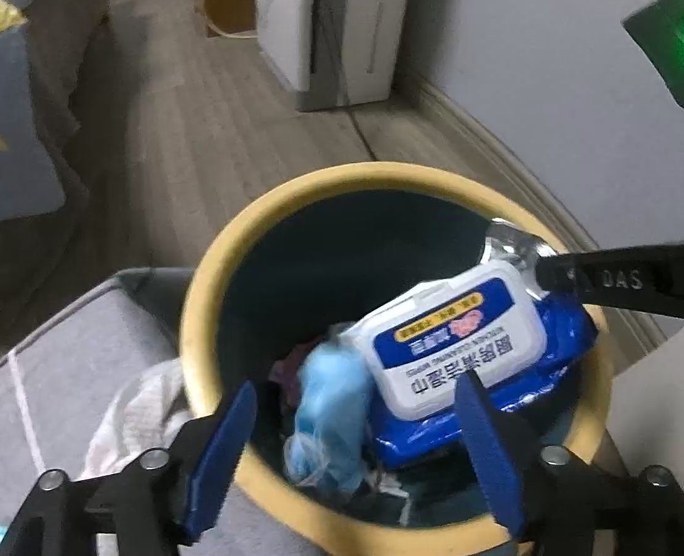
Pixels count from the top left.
What's the camera depth reading for the spot at pixel [468, 520], in inches? Leave out the unit. Answer: 5.8
Which is closer: the spot at pixel [271, 239], the spot at pixel [619, 66]? Answer: spot at pixel [271, 239]
Please tell me the depth of the spot at pixel [281, 10] as seen from the camera. Answer in inches. Leave out the unit. Answer: 26.8
At what distance from the camera does the spot at pixel [614, 160] appear, in inches? Leave out the unit. Answer: 17.3
Can you tell if the spot at pixel [557, 502] is more than 1 inch away from the camera? Answer: Yes.
Estimate how far from the lens the spot at pixel [479, 25] is. Answer in inches. Leave out the unit. Answer: 22.4
Determine the distance from the spot at pixel [281, 10] to the spot at pixel [614, 160]. Answer in inches. Leave out the unit. Answer: 28.1
